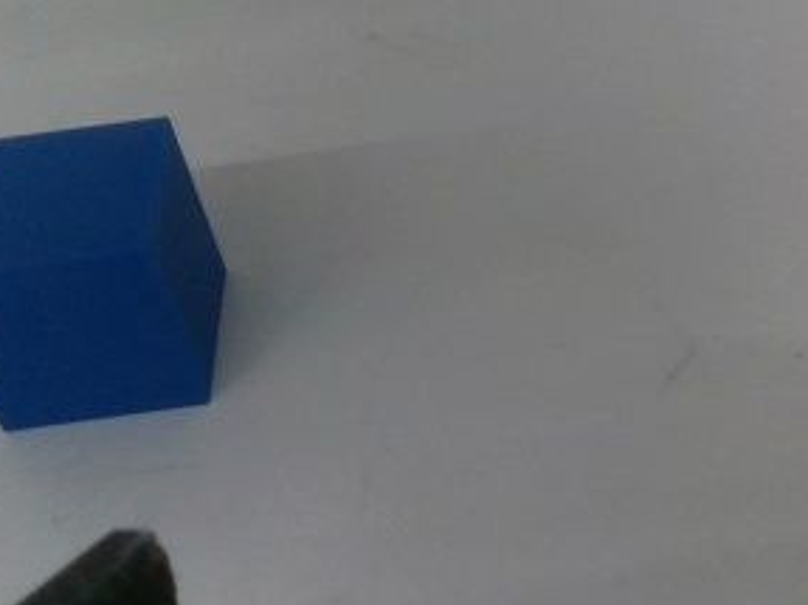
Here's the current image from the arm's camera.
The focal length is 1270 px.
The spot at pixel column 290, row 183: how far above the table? 0.0 inches.
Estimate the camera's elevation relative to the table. 8.8 inches.
